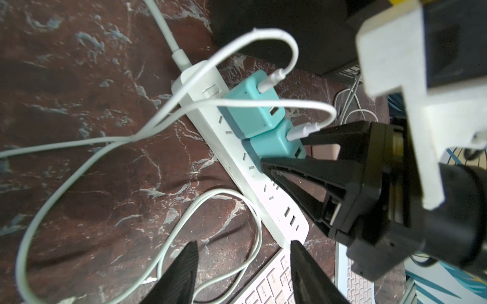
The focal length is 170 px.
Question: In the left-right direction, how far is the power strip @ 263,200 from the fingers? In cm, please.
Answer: Right by 2.3 centimeters.

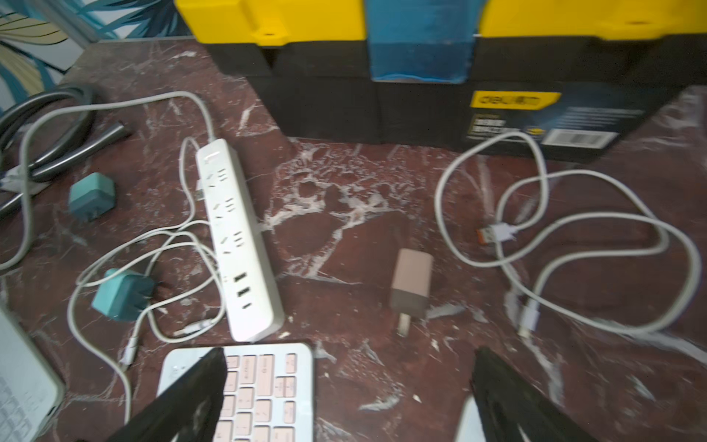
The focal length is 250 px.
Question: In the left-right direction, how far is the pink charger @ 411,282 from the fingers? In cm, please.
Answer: Right by 4.7 centimeters.

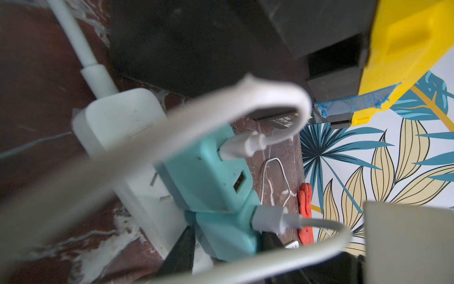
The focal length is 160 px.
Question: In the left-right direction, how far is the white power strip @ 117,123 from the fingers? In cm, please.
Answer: Left by 5.6 centimeters.

